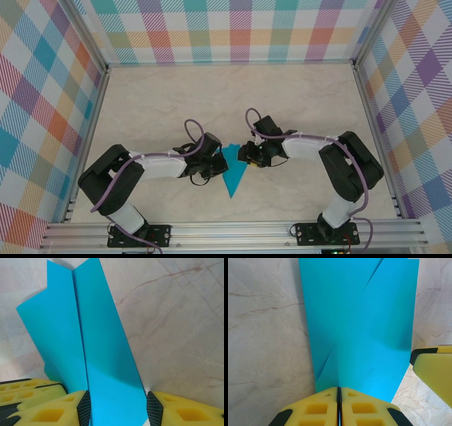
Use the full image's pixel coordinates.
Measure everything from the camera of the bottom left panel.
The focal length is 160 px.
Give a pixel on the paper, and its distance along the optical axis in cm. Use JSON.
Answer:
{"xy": [99, 354], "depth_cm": 10.4}

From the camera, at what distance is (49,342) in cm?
13.5

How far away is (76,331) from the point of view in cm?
10.9

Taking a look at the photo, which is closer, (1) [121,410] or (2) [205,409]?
(2) [205,409]

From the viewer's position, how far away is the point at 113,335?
91mm

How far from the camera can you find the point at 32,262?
0.112 metres

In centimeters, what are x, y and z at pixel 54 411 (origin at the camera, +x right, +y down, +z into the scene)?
(-2.5, 3.1, 7.3)

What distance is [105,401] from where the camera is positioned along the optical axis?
4.66 inches

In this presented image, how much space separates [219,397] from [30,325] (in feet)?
0.474

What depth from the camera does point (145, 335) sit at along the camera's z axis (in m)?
0.079

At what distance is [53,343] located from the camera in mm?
131

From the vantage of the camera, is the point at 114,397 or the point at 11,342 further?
the point at 11,342

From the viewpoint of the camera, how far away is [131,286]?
74 mm

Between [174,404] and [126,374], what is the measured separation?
0.033m

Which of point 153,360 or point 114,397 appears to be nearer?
point 153,360

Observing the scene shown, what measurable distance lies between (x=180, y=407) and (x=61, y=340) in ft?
0.302

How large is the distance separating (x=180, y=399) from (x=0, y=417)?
0.111 metres

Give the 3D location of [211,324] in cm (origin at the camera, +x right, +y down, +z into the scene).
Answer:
(3.8, -0.7, 6.0)
